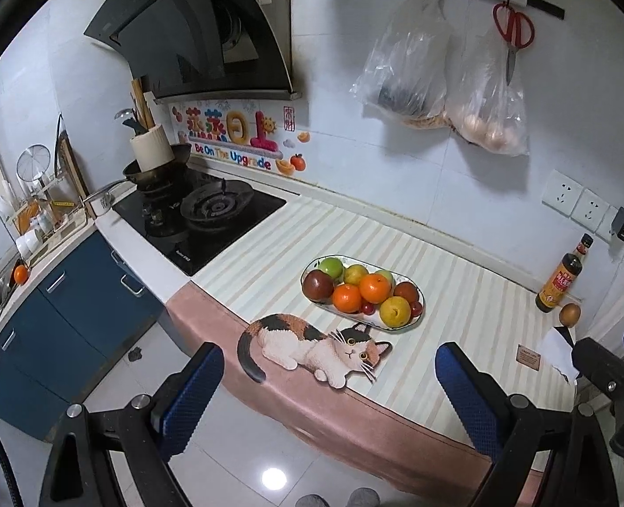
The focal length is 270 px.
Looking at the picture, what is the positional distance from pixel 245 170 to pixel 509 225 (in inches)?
36.26

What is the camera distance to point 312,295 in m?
0.533

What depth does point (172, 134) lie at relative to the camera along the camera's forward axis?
1.169 metres

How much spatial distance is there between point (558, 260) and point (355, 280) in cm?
56.0

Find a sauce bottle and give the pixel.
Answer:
[563, 278]

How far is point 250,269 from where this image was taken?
0.669 meters

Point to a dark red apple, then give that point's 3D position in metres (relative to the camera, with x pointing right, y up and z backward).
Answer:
(318, 285), at (0.013, -0.063, -0.530)

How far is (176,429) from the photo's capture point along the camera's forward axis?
0.067m

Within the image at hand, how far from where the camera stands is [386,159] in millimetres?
672

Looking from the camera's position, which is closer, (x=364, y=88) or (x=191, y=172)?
(x=364, y=88)

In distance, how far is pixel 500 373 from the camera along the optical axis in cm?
42.8

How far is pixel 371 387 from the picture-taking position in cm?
44.3

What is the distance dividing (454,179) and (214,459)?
1394 mm

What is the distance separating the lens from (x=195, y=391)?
0.084 metres

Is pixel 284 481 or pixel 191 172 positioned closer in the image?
pixel 284 481

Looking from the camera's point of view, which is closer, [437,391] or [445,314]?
[437,391]

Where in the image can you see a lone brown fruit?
(570, 314)

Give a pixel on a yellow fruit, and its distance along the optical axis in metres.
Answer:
[395,312], 0.487 metres

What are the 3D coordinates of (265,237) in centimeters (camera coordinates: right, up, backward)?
(-13.0, 4.5, -75.7)

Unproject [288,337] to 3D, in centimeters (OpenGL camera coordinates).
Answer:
(-4.8, -16.8, -53.0)

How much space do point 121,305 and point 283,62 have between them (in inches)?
52.01

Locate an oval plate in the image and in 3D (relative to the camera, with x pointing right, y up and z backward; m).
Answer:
(418,291), at (0.231, -0.082, -0.557)

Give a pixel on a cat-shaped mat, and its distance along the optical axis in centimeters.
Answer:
(313,348), 50.8 centimeters
